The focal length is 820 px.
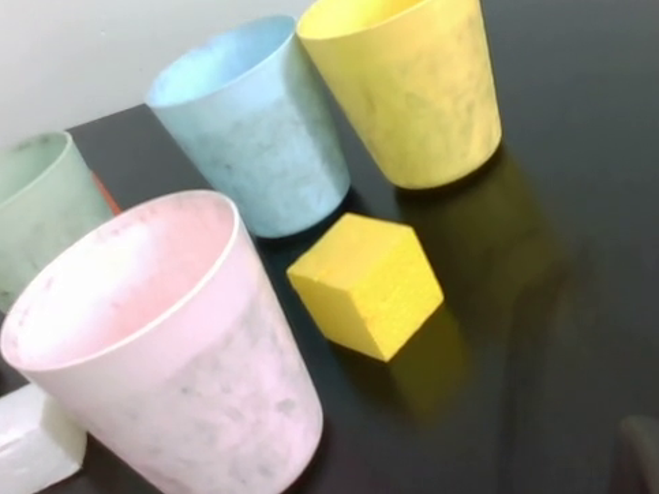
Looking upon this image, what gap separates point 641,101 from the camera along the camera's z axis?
0.367 m

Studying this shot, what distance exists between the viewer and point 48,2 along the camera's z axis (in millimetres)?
653

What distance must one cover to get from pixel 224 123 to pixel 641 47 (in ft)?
0.686

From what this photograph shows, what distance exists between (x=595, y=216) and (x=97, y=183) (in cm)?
23.3

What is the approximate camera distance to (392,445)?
26.6cm

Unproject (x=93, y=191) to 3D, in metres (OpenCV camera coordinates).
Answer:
(-0.112, -0.026, 0.393)

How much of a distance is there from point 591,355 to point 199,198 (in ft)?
0.444

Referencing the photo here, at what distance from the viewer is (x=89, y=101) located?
2.330 ft

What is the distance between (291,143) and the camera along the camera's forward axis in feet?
1.213

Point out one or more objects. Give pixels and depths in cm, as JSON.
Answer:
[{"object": "pink cup", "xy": [168, 354], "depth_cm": 21.4}]

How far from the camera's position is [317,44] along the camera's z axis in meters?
0.340

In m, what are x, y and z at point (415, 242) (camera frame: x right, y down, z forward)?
(0.031, -0.002, 0.297)

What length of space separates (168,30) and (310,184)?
325 mm

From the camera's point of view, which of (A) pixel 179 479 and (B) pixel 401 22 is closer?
(A) pixel 179 479

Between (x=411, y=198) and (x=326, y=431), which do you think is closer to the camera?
(x=326, y=431)

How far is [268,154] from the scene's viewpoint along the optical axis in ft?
1.207

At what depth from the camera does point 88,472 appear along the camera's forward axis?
1.045 ft

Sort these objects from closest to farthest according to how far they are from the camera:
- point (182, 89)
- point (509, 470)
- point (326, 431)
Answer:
1. point (509, 470)
2. point (326, 431)
3. point (182, 89)
